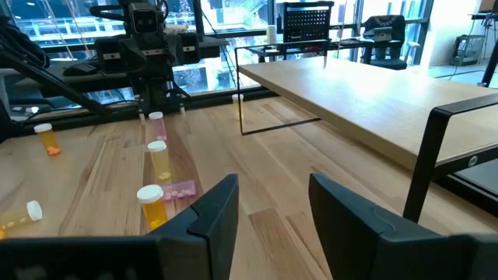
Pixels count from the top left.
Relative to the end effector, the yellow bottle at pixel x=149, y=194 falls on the left.
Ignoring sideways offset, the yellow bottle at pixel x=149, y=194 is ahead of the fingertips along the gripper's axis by 13.9 cm.
